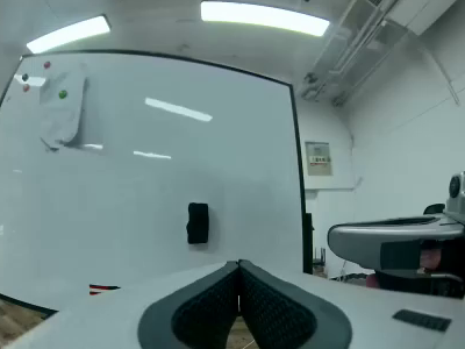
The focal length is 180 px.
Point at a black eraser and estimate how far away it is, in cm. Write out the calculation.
Location: (197, 222)
Endpoints: (197, 203), (197, 243)
Size in pixels = 243 − 203 = 40 px
Actual size ≈ 11.5 cm
Depth = focal length × actual size / size in pixels = 180 × 11.5 / 40 = 51.8 cm
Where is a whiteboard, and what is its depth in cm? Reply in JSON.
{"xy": [145, 179], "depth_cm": 48.0}
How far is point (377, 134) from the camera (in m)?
2.226
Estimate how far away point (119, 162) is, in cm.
46.3
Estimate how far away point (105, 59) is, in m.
0.495
